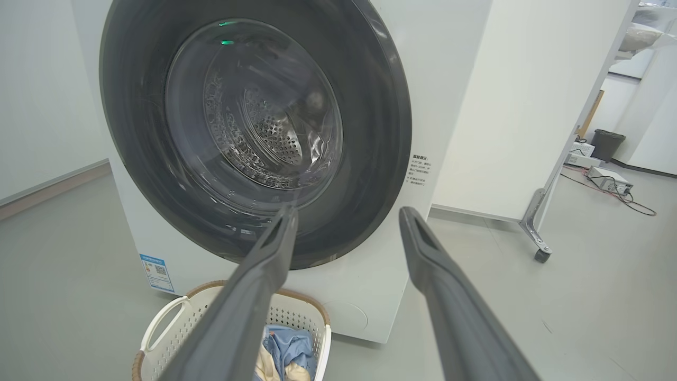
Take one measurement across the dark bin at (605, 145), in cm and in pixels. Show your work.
Physical size ≈ 23.3 cm
Edges: (591, 140), (616, 149)
Apparent size = √((616 - 591)² + (149 - 140)²) = 27 px
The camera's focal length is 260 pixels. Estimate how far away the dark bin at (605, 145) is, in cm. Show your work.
Depth = focal length × physical size / apparent size = 260 × 23.3 / 27 = 224.4 cm
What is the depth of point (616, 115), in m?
2.45
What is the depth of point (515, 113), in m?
0.88
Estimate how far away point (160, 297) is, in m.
0.63
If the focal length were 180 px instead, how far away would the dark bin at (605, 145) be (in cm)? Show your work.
Depth = focal length × physical size / apparent size = 180 × 23.3 / 27 = 155.3 cm
